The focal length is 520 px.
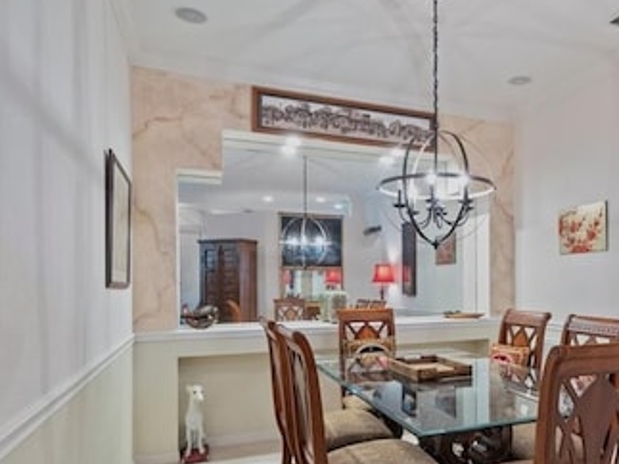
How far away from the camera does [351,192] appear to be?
830cm

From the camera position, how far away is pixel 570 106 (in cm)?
386

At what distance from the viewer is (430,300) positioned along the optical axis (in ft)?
21.6

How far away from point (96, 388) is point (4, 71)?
4.86 ft

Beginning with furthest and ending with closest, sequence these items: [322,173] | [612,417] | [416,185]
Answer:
[322,173], [416,185], [612,417]

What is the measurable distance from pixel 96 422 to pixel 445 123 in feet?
11.3

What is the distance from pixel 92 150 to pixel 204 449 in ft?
7.69

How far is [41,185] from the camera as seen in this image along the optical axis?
5.92ft

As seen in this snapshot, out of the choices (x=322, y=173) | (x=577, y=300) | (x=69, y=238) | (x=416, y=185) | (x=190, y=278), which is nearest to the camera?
(x=69, y=238)

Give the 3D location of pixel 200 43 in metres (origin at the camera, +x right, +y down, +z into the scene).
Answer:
(-0.65, -1.21, 3.81)

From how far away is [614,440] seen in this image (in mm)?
1487

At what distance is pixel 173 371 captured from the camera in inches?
153

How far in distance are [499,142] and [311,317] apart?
9.22 feet

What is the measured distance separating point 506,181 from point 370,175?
2.59m

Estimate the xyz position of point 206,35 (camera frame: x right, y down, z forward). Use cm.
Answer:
(-60, -123, 370)

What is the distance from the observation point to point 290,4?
127 inches

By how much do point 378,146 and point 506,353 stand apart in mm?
2146

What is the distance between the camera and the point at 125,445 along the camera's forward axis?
3358 millimetres

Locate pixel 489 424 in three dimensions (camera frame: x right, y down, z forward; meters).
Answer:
(0.67, 0.72, 1.77)

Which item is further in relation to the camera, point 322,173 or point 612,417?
point 322,173

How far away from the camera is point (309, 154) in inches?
195

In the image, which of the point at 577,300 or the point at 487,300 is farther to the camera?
the point at 487,300

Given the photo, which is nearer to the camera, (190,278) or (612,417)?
(612,417)
